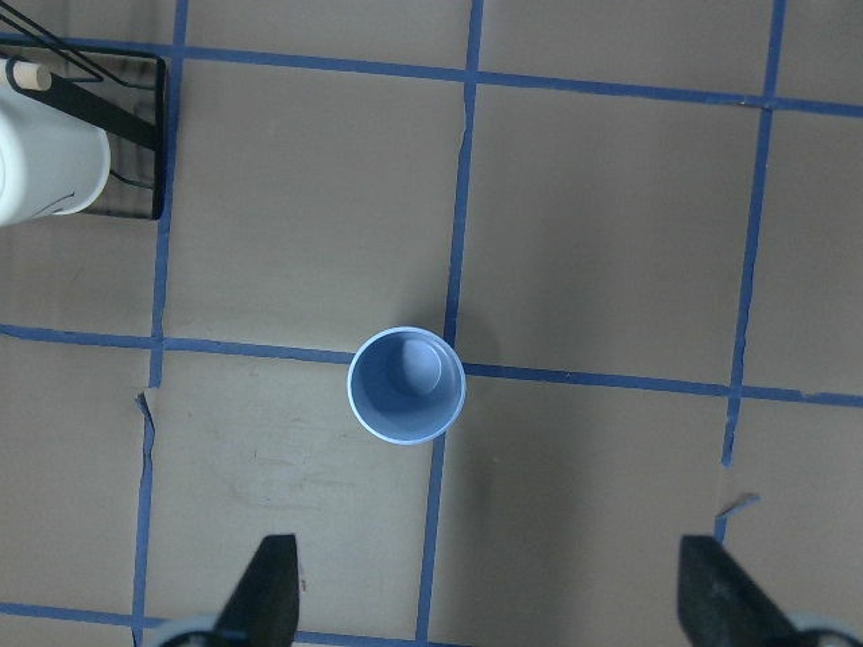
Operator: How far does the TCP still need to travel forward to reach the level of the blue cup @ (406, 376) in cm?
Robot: 35.7 centimeters
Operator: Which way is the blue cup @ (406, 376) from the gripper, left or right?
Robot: left
